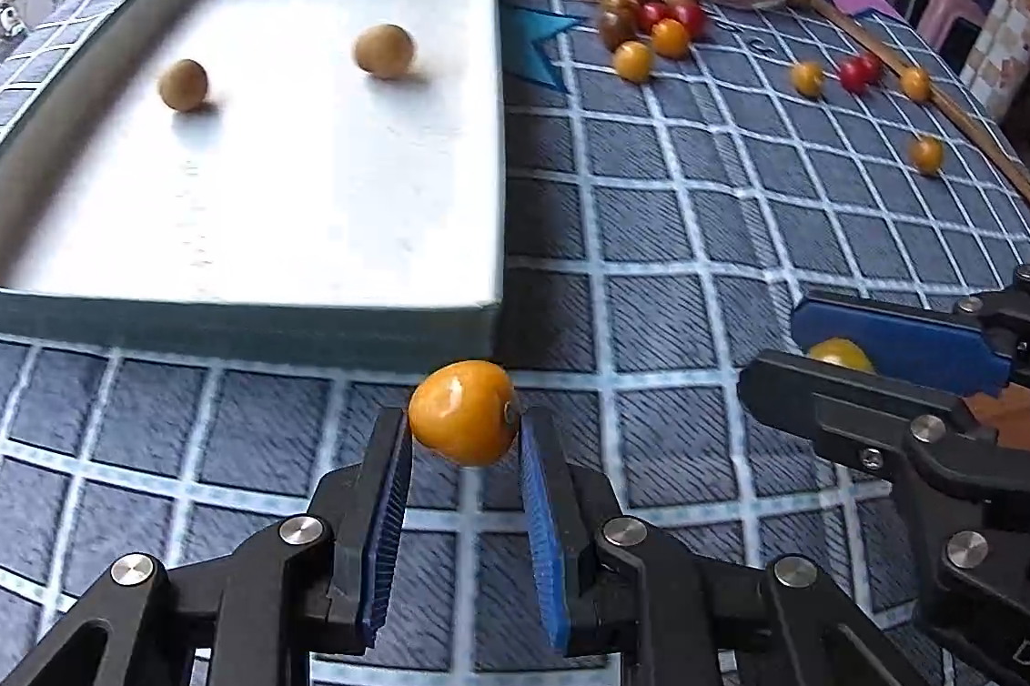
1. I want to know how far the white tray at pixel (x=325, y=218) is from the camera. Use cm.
18.9 cm
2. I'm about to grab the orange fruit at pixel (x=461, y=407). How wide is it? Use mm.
23 mm
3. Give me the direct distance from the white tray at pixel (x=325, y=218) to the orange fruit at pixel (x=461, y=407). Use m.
0.104 m
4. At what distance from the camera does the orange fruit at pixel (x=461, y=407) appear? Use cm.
11.0 cm
